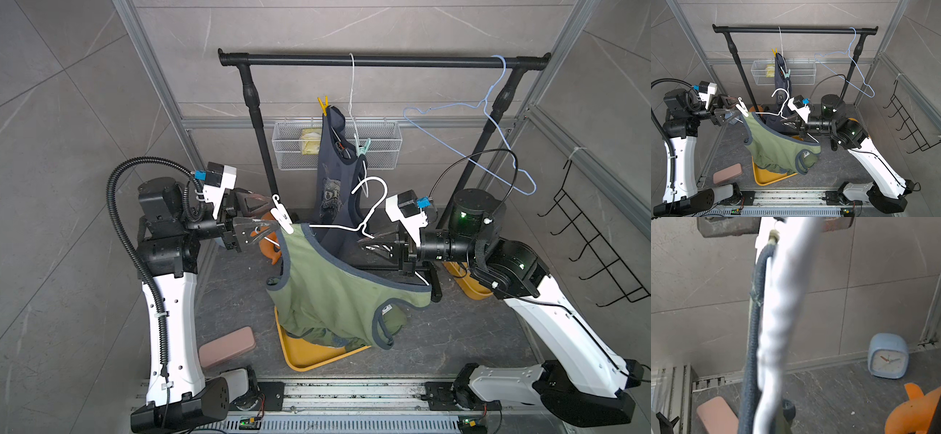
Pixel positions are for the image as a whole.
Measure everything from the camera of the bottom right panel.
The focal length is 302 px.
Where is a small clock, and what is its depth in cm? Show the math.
Location: (887, 355)
Endpoints: (886, 378), (890, 333)
Size in the image = sqrt((890 - 886)^2 + (378 - 333)^2) = 45 px
True size: about 10.9 cm
Distance from the camera = focal length * true size / size in the image = 302 * 10.9 / 45 = 73.2 cm
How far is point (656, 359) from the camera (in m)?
0.82
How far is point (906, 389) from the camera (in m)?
0.68
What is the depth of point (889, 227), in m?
0.72
